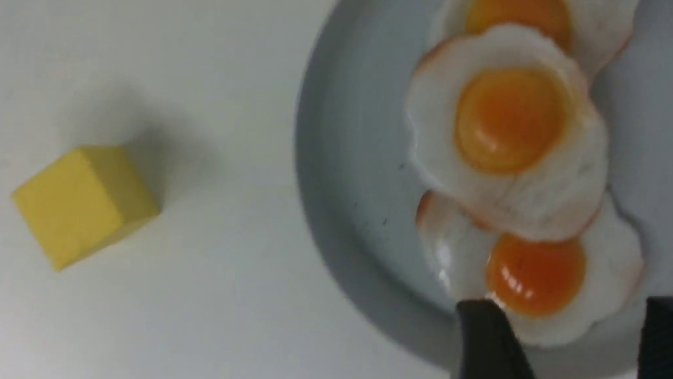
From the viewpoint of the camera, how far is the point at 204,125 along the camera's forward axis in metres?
0.267

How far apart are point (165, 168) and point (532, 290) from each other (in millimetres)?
166

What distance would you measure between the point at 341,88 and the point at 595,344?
14.9 centimetres

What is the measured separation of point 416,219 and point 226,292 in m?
0.091

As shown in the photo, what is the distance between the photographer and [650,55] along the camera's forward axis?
0.799 feet

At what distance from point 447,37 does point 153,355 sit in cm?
19.0

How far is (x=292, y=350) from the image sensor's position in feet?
0.872

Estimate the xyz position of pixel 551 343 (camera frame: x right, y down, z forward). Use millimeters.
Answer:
(89, 64, 248)

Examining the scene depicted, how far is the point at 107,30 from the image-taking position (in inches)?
10.61

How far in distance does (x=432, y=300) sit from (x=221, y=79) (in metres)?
0.133

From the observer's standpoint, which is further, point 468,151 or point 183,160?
point 183,160

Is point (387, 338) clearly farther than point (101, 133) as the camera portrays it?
No

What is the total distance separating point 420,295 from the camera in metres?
0.256

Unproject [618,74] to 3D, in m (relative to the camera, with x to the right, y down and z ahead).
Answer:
(0.114, -0.047, 0.245)

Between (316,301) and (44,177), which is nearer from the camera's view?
(44,177)

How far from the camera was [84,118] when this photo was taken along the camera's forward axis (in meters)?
0.272

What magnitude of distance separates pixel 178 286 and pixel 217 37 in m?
0.113

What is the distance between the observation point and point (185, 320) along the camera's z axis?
271mm

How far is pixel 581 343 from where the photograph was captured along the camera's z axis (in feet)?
0.811

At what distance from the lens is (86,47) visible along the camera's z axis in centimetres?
27.1

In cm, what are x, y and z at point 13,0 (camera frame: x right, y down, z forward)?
(-14.7, -8.5, 27.4)
